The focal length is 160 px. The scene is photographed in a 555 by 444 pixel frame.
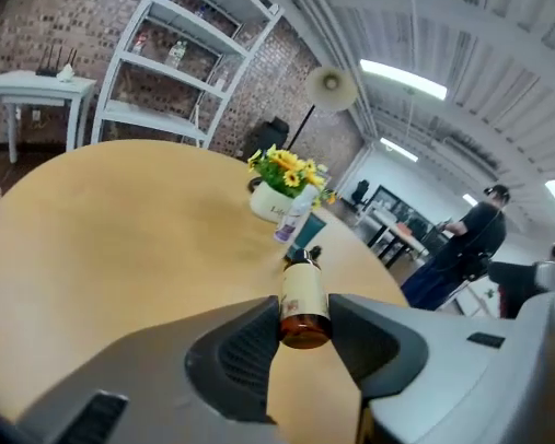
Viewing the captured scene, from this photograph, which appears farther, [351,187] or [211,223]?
[351,187]

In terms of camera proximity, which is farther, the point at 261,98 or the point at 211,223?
the point at 261,98

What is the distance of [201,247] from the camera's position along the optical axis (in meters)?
0.26

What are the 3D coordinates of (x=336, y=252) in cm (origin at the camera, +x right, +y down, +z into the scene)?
(17.8, 9.4, 47.9)

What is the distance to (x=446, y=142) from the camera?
83.83 inches

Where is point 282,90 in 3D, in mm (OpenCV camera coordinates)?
(35, -2101, 2181)

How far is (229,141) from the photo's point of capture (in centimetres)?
230.3

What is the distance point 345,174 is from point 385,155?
63.28 inches

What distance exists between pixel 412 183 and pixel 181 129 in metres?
5.96

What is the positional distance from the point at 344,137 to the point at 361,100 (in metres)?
1.39

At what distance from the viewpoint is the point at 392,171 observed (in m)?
4.53

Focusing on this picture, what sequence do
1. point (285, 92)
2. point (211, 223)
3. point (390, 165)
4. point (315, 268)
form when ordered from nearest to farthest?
point (315, 268)
point (211, 223)
point (285, 92)
point (390, 165)

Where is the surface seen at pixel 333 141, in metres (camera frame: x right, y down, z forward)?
(1.512, -2.234, 4.074)

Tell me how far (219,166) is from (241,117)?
2080mm

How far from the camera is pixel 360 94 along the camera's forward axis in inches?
106.12

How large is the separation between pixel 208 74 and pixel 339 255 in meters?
2.28

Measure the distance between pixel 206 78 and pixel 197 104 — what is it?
330 millimetres

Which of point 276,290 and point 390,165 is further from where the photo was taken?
point 390,165

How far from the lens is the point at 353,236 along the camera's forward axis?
0.68m

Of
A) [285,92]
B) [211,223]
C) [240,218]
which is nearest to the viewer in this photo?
[211,223]

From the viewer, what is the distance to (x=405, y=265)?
11.526 feet

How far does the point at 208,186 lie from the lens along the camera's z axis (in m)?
0.42

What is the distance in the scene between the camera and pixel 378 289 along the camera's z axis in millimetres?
409
